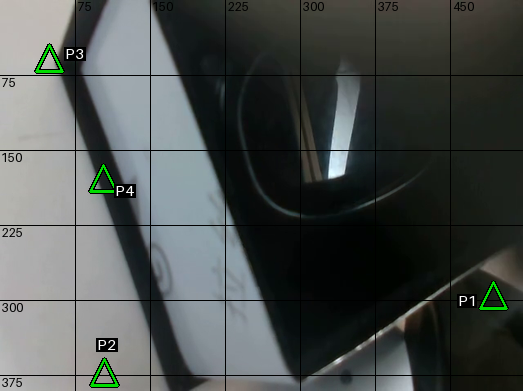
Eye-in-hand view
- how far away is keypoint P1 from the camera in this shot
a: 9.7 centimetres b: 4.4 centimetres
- a
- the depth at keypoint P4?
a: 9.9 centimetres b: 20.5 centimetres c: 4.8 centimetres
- a
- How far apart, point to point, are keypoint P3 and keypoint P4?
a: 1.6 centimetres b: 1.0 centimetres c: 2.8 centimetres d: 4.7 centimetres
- c
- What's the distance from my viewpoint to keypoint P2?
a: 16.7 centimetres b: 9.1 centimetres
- b
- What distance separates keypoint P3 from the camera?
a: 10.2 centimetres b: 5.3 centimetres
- a
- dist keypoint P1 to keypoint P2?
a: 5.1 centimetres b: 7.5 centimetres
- b
